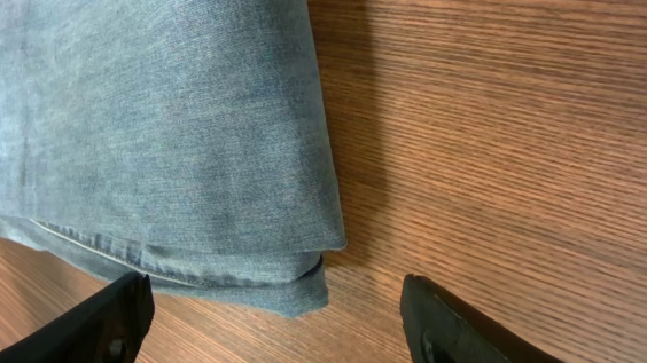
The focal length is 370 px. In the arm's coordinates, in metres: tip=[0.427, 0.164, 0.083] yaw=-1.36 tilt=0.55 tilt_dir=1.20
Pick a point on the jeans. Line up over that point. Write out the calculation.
Jeans: pixel (142, 100)
Spot straight below the gripper: (367, 204)
Gap right in the picture ≈ -0.116 m
Gap up in the picture ≈ 0.049 m
Picture right, in the arm's axes = (cos(yaw), sin(yaw)) = (cos(-1.36), sin(-1.36)) = (0.209, -0.978)
Picture up, in the arm's axes = (-sin(yaw), cos(yaw)) = (0.978, 0.209)
Move = gap right × picture right + gap up × picture up = -0.116 × (0.209, -0.978) + 0.049 × (0.978, 0.209) = (0.024, 0.124) m
New position = tip + move = (0.427, 0.164) + (0.024, 0.124) = (0.451, 0.288) m
Length of the move = √(0.024² + 0.124²) = 0.126 m
Lined up before the move (within 0.02 m)? 0.126 ≥ 0.02, so no
